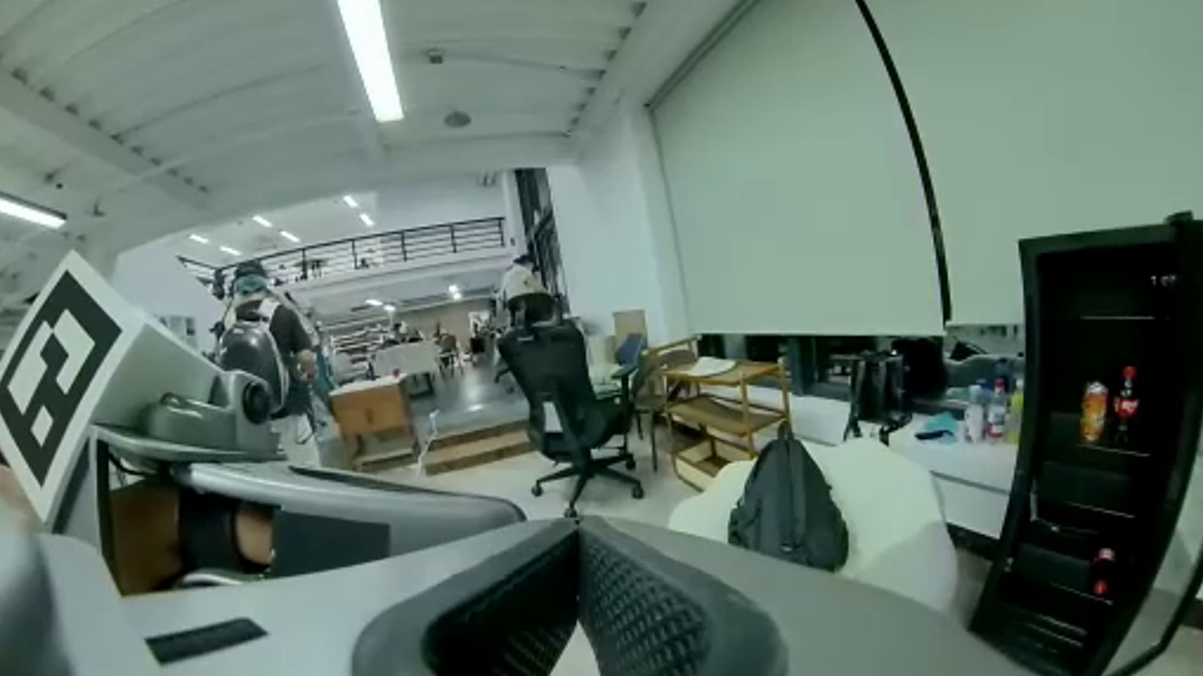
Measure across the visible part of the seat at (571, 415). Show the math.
Actual span: about 56.4 cm
Edges: (527, 426), (630, 402)
Span in the image = sqrt((630 - 527)^2 + (426 - 402)^2) = 106 px
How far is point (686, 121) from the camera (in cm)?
211.9
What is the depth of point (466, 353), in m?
4.226
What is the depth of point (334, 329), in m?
3.811
